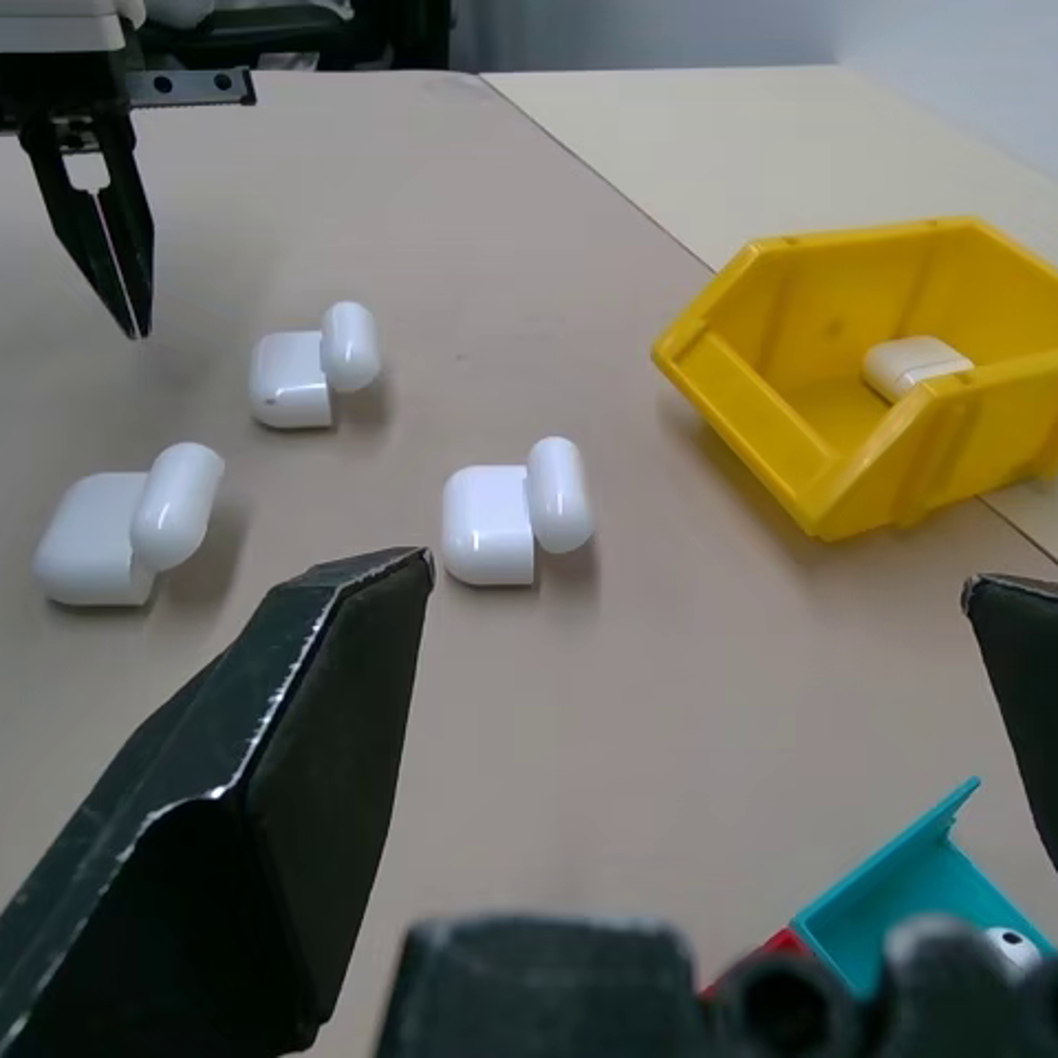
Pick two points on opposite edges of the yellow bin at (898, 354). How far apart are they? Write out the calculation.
Physical size ≈ 14.6 cm
Endpoints: (774, 238), (1030, 477)
Size in pixels = √((1030 - 774)² + (477 - 238)²) = 350 px
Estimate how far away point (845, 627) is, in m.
0.293
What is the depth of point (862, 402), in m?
0.396
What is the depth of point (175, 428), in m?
0.318
